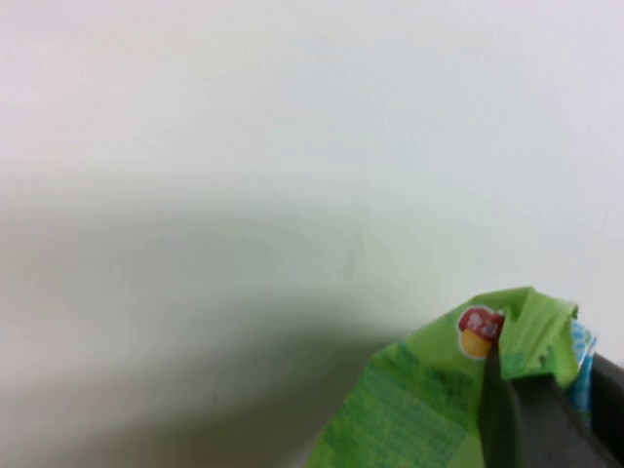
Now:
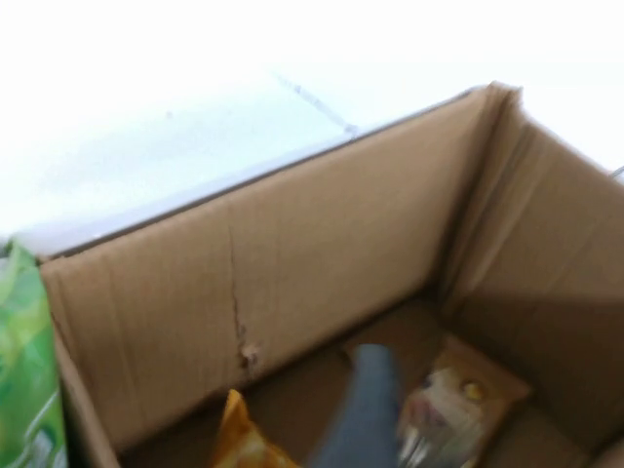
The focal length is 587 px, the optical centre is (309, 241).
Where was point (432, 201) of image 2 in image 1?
out of view
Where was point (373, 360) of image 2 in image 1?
on the gripper
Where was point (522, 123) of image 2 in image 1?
out of view
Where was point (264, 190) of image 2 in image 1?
out of view
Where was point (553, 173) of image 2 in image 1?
out of view
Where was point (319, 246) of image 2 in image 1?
out of view
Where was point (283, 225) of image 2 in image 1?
out of view
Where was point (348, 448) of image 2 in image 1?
on the gripper
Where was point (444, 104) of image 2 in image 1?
out of view
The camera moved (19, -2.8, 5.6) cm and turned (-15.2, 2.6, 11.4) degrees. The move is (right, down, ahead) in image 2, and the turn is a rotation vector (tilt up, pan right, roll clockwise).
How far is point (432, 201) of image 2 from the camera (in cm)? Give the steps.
Same point in image 1: out of view, so can't triangulate
Depth: about 35.4 cm
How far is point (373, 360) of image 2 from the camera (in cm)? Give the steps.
Same point in image 1: it moves with the camera, so can't triangulate
Depth: about 10.4 cm
